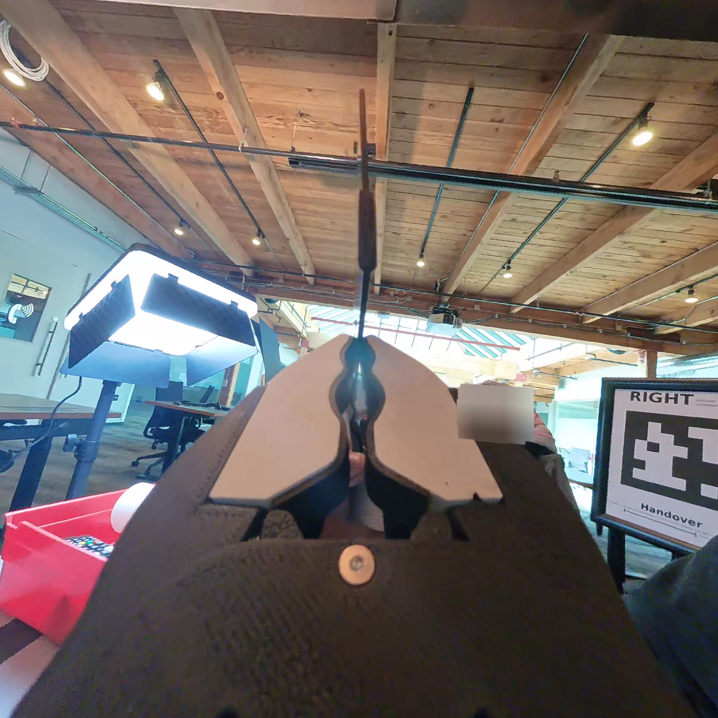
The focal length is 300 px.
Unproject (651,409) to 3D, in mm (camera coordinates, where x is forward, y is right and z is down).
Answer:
(596, 579, 100)

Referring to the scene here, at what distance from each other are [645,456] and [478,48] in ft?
8.53

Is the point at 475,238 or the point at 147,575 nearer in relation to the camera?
the point at 147,575

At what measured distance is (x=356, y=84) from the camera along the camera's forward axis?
2.29 meters

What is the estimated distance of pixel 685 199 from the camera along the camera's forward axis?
235.4cm

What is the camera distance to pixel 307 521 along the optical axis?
0.07 meters

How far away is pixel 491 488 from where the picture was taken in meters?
0.07

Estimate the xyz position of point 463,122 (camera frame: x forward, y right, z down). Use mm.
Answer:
(2406, 838, -1886)

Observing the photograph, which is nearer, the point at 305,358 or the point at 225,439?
the point at 225,439

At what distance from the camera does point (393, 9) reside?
1067 millimetres

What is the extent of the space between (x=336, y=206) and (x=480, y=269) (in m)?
2.34

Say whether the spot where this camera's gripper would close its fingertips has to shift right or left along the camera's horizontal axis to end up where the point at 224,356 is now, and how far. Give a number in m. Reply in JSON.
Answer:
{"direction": "left", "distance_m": 0.268}

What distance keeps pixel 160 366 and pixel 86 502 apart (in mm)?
285

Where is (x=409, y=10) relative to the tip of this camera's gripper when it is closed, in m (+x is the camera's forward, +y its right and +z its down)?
(0.955, 0.185, -1.262)

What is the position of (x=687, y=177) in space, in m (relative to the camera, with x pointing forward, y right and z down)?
(2.410, 2.628, -1.453)

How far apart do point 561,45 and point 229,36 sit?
2.22 m

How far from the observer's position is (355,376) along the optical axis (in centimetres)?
12.9

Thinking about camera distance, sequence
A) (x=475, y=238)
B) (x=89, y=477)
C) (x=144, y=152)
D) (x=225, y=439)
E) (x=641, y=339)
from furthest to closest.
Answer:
(x=641, y=339) → (x=475, y=238) → (x=144, y=152) → (x=89, y=477) → (x=225, y=439)

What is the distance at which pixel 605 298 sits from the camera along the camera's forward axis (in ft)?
15.46

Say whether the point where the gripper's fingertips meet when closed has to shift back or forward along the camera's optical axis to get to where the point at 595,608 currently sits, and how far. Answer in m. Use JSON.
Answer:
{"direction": "back", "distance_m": 0.096}

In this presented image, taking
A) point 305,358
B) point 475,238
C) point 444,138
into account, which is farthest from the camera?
point 475,238

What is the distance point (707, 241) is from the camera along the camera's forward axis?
3.24 m

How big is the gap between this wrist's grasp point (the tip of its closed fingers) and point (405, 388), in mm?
55

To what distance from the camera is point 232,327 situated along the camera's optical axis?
497mm

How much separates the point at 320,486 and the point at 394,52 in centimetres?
270.0

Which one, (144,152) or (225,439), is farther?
(144,152)

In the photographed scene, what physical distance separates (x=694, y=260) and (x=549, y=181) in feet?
8.44
